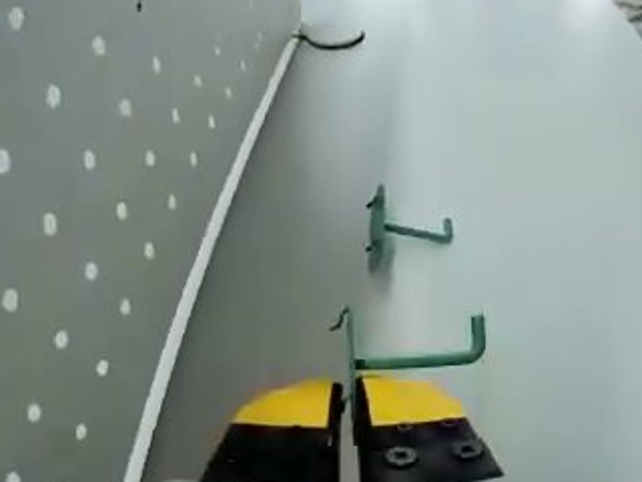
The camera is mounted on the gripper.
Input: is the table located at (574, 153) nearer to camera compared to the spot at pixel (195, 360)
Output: No
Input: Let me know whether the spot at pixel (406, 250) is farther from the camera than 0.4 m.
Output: No
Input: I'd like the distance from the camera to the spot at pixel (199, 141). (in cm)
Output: About 19.5 cm
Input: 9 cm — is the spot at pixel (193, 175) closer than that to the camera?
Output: No
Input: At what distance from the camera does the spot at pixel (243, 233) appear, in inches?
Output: About 8.8 in
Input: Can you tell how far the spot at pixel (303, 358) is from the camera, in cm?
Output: About 18.4 cm
